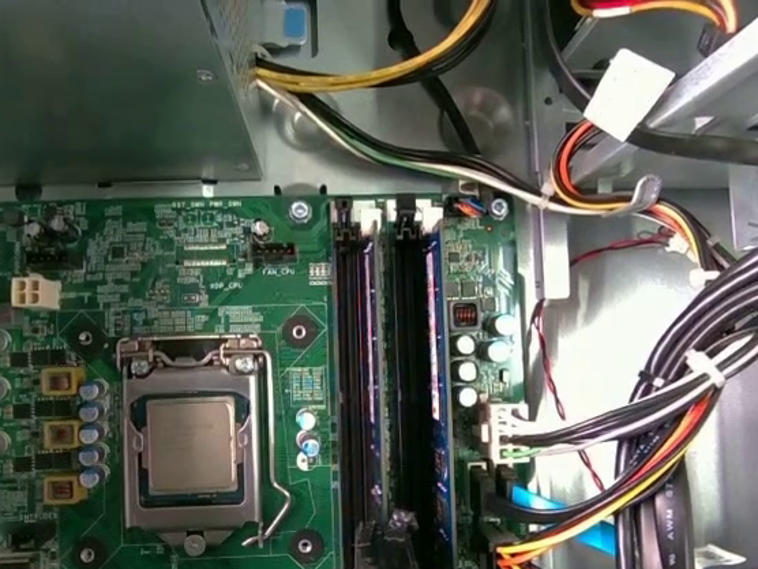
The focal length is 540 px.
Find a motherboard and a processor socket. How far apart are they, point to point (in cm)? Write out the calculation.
Motherboard: pixel (187, 273), depth ~ 19.2 cm
Processor socket: pixel (190, 448), depth ~ 18.3 cm
Offset in the image plane ~ 6.0 cm
Depth offset = 19.2 - 18.3 = 0.9 cm
Distance = sqrt(offset in the image plane**2 + depth offset**2) = sqrt(6.0**2 + 0.9**2) = 6.1 cm
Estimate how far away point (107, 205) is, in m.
0.193
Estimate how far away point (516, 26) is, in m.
0.212
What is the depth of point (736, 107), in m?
0.128
